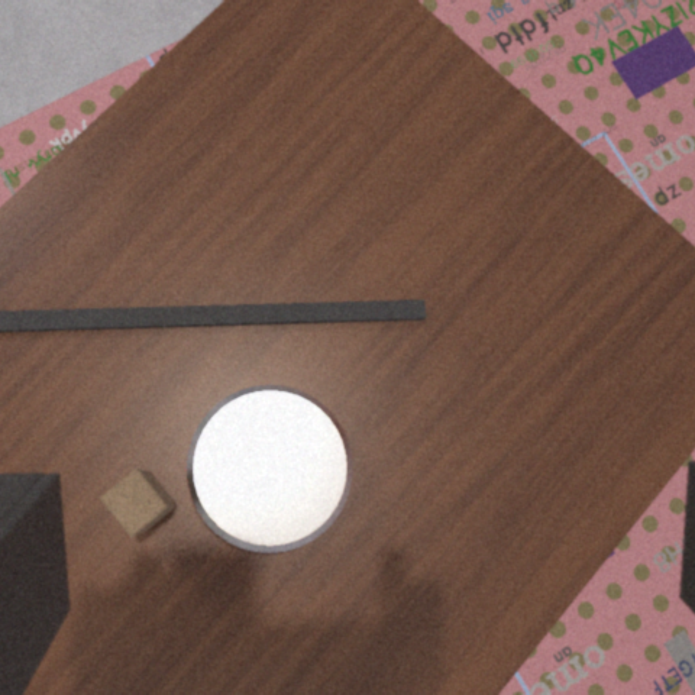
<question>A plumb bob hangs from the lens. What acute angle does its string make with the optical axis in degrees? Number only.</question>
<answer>12</answer>
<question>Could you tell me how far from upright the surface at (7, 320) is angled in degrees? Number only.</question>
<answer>90</answer>
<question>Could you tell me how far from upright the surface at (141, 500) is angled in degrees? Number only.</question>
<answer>90</answer>
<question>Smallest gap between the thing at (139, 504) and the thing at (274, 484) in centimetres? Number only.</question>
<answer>0.9</answer>
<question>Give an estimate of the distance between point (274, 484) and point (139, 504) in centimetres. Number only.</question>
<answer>7.3</answer>
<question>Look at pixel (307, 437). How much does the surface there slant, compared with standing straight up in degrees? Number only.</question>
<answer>90</answer>
